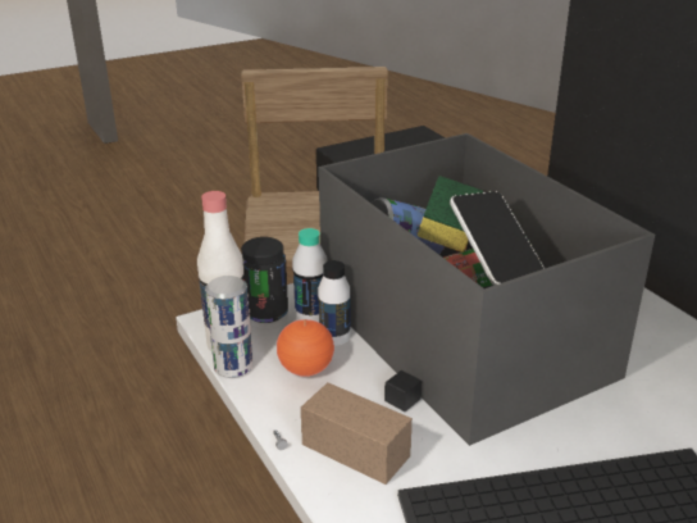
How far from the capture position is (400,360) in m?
1.095

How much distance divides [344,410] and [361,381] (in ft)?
0.477

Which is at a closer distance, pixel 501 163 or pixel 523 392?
pixel 523 392

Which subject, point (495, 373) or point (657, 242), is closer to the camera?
point (495, 373)

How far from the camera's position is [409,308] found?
3.398 ft

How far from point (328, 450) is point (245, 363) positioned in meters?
0.194

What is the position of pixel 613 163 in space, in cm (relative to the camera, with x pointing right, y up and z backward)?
(43.7, 16.2, -135.4)

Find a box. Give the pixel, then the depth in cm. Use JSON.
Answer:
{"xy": [356, 432], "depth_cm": 92.6}

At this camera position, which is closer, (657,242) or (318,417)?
(318,417)

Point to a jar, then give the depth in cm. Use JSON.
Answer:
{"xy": [265, 278], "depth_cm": 117.4}

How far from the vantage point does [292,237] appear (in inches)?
91.41

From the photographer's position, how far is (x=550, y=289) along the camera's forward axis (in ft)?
3.068

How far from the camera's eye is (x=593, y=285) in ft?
3.194

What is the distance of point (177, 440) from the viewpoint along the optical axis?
2.280m

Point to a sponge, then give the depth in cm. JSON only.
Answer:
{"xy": [442, 215], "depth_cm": 113.8}

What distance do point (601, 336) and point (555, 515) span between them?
255 millimetres

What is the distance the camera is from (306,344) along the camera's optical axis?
3.509 ft

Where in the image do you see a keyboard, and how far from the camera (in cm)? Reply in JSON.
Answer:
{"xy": [570, 515], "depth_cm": 87.4}

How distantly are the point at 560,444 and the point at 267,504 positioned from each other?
1240 mm

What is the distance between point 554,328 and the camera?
97.2 cm

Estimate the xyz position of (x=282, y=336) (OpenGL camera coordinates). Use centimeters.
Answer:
(-8.7, -9.9, -108.8)
